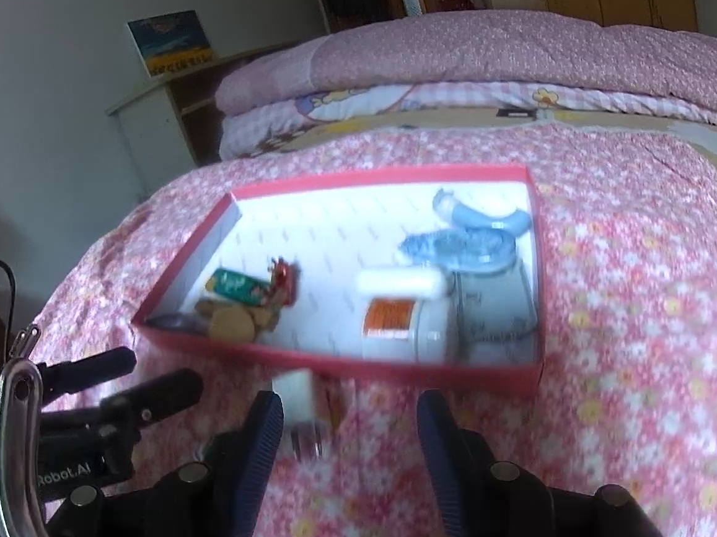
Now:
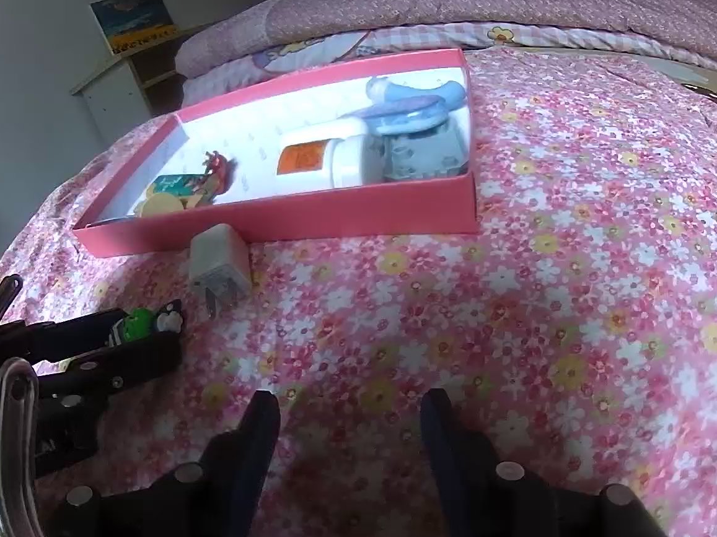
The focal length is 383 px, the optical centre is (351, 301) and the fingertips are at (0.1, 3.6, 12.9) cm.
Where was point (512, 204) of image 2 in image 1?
[567, 365]
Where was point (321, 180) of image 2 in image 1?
[406, 346]
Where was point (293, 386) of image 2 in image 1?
[375, 527]
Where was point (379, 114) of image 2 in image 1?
[450, 247]
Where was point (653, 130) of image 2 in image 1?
[698, 266]
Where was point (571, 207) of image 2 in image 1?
[617, 369]
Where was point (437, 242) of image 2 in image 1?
[500, 403]
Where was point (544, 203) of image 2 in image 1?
[594, 364]
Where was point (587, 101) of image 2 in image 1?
[641, 227]
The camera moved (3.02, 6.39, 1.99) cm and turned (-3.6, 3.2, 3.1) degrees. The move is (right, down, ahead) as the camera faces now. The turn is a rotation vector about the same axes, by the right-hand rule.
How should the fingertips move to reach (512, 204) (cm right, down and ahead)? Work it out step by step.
Match in image 1: (567, 365)
Lens distortion: too large to triangulate
Estimated depth ~ 16.9 cm
Right of the camera ~ 7.8 cm
Down from the camera ~ -4.7 cm
Offset = (right, down, depth) - fingertips = (7.8, -4.7, 16.9) - (0.1, 3.6, 12.9) = (7.7, -8.3, 4.0) cm
Would the fingertips close on that exact spot? no
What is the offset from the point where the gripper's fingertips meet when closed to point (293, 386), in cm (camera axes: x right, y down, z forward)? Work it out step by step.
Match in image 1: (375, 527)
Lens distortion: too large to triangulate
Estimated depth ~ 14.3 cm
Right of the camera = (x - centre x) * depth / focal length = (293 - 351) * 14.3 / 383 = -2.2 cm
Down from the camera = (y - centre y) * depth / focal length = (386 - 301) * 14.3 / 383 = 3.2 cm
Offset = (right, down, depth) - fingertips = (-2.2, 3.2, 14.3) - (0.1, 3.6, 12.9) = (-2.3, -0.4, 1.4) cm
Would the fingertips close on that exact spot? maybe
